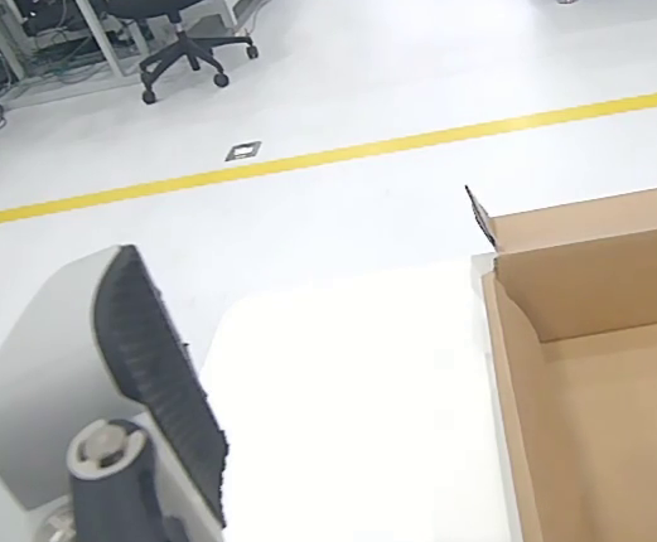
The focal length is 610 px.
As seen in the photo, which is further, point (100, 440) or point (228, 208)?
point (228, 208)

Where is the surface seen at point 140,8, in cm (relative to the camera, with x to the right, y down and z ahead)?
(-83.6, -118.3, 289.9)

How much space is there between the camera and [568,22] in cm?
248.6

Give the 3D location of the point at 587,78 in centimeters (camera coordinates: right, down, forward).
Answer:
(94.3, -71.6, 209.3)

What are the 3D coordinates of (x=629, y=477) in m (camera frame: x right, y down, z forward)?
(0.157, 0.109, 0.292)

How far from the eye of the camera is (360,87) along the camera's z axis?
8.347 feet

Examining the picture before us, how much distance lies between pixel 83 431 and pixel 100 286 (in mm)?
24

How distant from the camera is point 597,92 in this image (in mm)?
1999

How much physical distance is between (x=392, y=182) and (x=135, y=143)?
1321 millimetres

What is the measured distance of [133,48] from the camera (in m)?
3.642

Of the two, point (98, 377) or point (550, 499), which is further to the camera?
point (550, 499)

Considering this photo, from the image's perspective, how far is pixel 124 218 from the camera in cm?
224.5

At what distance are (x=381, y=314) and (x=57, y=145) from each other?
2.893 metres

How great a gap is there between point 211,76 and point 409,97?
1219 mm

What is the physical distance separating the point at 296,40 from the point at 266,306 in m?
2.946

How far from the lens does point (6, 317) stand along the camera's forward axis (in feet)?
6.513

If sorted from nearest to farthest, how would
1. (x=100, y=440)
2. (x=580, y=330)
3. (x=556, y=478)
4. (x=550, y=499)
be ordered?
(x=100, y=440) → (x=550, y=499) → (x=556, y=478) → (x=580, y=330)

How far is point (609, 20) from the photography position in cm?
239.4

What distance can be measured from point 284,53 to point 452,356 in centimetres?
293.1

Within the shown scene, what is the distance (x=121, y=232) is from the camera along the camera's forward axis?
218.3 centimetres

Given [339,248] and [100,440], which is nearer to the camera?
[100,440]

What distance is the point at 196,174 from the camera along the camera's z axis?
7.785 ft

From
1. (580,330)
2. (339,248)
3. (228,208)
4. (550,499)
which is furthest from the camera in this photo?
(228,208)
